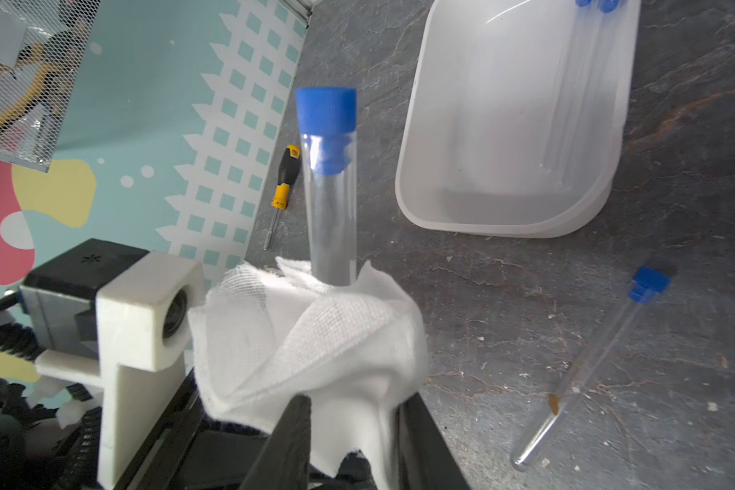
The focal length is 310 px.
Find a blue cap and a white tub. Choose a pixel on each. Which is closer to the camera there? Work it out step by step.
Blue cap: pixel (649, 281), depth: about 19.8 cm
White tub: pixel (472, 184), depth: about 31.0 cm
Depths: 19.8 < 31.0
Answer: blue cap
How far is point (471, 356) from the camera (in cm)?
27.7
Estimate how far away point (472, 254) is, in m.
0.30
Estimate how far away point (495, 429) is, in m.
0.25
